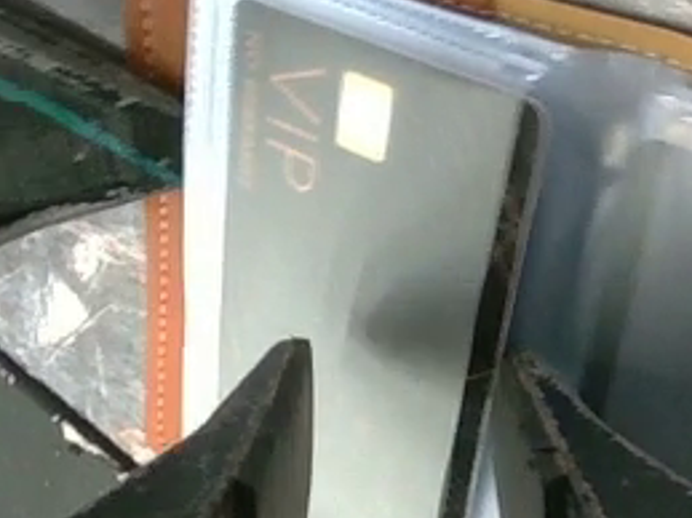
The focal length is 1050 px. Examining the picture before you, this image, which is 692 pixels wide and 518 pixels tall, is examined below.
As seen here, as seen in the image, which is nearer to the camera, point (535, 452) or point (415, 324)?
point (535, 452)

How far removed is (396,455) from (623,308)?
4.2 cm

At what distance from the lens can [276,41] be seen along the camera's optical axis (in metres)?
0.145

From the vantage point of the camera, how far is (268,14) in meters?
0.145

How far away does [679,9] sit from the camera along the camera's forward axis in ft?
0.416

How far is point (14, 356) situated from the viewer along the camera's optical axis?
0.791 feet

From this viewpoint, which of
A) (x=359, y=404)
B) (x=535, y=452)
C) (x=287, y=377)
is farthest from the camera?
(x=359, y=404)

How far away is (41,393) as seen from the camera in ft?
0.781

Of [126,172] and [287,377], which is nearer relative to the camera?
[287,377]

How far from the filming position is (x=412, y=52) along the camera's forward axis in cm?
13.2

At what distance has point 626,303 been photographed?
133 millimetres

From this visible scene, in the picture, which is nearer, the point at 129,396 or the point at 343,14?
the point at 343,14

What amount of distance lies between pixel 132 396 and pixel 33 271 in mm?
36

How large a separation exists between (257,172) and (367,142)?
2.2 cm

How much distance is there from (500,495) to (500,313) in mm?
30

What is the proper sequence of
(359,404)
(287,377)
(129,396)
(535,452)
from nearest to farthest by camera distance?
(535,452), (287,377), (359,404), (129,396)

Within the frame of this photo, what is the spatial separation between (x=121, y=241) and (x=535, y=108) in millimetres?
108

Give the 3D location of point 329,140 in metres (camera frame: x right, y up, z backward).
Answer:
(-0.002, 0.016, -0.145)

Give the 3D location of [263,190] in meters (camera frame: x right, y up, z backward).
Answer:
(-0.012, 0.010, -0.156)

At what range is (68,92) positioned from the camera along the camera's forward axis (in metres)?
0.156

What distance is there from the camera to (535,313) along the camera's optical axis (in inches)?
5.38

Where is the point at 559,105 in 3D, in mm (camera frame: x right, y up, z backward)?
(26, 18, -124)
